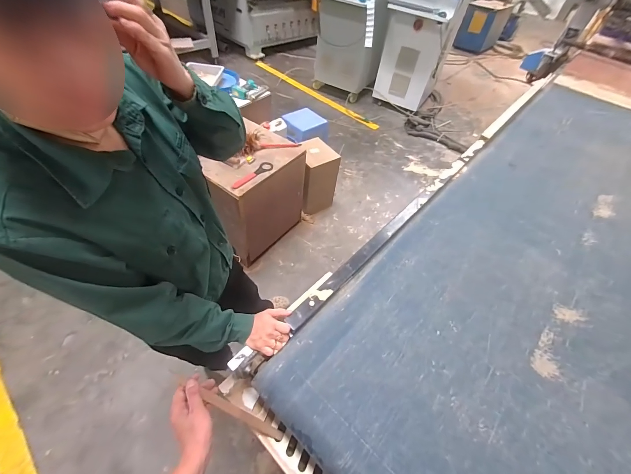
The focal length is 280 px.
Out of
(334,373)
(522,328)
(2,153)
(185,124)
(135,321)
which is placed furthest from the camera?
(522,328)

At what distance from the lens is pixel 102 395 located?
1.252m

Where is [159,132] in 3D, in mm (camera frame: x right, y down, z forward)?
(-284, -190, 505)

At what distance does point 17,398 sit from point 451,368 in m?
1.728

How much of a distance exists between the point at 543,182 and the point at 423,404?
1129 mm

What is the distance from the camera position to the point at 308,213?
2.016m

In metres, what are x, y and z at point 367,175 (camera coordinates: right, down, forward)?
(0.439, -0.521, 2.358)

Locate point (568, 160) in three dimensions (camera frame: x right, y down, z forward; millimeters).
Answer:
(1206, -367, 1323)

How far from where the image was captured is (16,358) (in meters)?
1.291

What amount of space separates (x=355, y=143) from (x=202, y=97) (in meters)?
2.346

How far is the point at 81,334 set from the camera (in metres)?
1.384

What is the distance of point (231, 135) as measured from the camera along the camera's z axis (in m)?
0.562

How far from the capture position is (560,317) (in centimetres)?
77.3

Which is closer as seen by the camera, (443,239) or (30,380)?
(443,239)

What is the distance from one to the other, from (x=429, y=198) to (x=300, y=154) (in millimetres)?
812

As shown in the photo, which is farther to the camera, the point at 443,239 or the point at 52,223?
the point at 443,239

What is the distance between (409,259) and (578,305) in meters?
0.491

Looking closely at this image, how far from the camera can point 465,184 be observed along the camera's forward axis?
1.088m

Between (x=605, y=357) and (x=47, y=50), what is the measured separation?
1.214 meters

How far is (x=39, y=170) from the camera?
357 mm

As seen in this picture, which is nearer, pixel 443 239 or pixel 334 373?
pixel 334 373

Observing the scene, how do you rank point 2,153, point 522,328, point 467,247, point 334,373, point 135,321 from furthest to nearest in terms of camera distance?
1. point 467,247
2. point 522,328
3. point 334,373
4. point 135,321
5. point 2,153

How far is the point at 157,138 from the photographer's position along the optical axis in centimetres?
49.8
